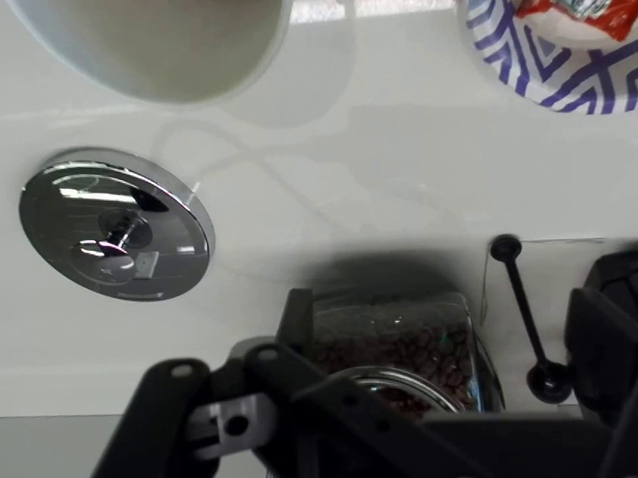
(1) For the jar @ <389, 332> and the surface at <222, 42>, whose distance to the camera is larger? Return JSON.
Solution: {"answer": "jar @ <389, 332>"}
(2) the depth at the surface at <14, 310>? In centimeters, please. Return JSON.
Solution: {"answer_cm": 43.7}
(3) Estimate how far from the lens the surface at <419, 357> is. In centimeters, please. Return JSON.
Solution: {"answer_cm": 28.2}
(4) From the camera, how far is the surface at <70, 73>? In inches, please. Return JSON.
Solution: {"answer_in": 11.3}
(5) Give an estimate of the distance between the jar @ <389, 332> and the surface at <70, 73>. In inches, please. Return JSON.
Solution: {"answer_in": 9.4}
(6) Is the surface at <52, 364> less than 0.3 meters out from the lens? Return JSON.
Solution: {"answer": false}
